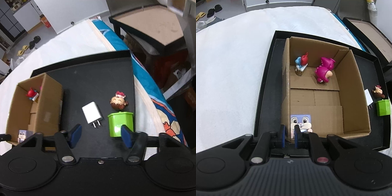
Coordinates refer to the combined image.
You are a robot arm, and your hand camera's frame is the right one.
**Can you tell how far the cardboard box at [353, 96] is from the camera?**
Around 22.6 centimetres.

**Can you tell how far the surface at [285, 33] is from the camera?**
Around 31.8 centimetres.

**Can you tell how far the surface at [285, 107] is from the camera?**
Around 17.1 centimetres.

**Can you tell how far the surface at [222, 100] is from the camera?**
Around 24.1 centimetres.

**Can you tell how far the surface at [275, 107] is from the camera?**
Around 25.9 centimetres.

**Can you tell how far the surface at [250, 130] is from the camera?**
Around 23.2 centimetres.

